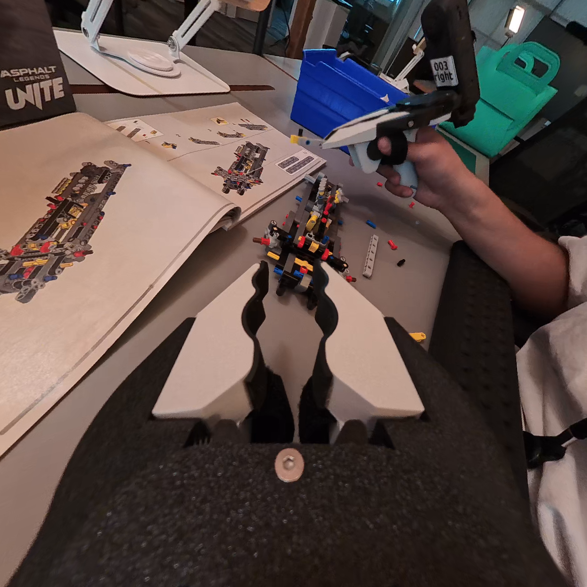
1. Is point (x=554, y=117) at a shallower depth than point (x=130, y=327)?
Nope.
2. How far is point (x=65, y=267) from where the picture was taken, in centimeters? Roughly is fine.
~17 cm.
3. Depth reading at point (x=353, y=337), in centimeters? Roughly is fine.
~9 cm.
4. the depth at point (x=401, y=160), in centimeters? Roughly is fine.
~31 cm.
5. Looking at this photo, what's the depth of point (x=387, y=266), in centimeters? Roughly is fine.
~33 cm.
6. In this photo, does point (x=564, y=347) lie less than 40 cm from the point the shot was taken from?
Yep.
